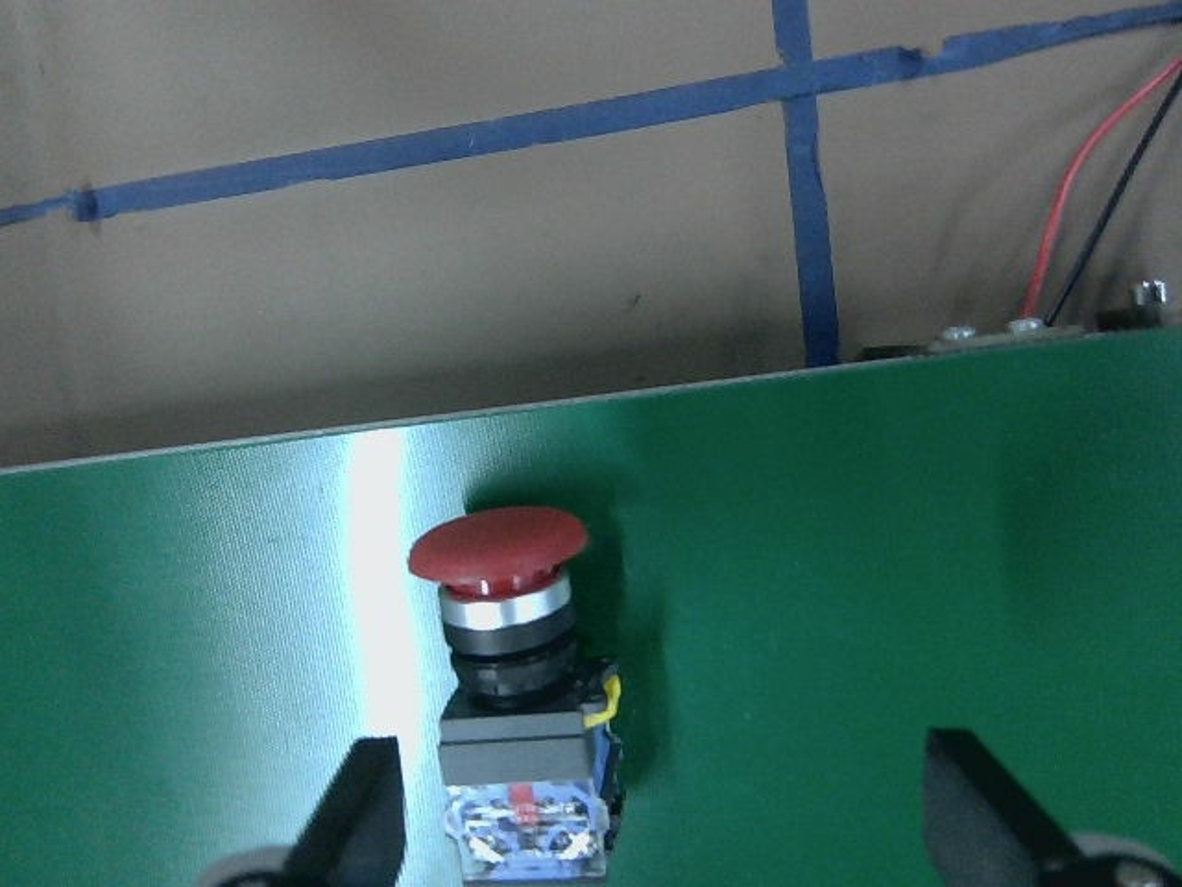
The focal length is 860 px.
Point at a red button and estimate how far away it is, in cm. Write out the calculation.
Pixel: (503, 553)
Opposite edges: (409, 564), (586, 542)
Span in the image = √((586 − 409)² + (564 − 542)²) = 178 px
Physical span ≈ 3.9 cm
Distance = focal length × physical span ÷ span in the image = 860 × 3.9 ÷ 178 = 18.8 cm
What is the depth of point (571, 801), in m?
0.18
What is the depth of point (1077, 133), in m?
0.24
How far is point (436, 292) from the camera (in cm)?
27.7
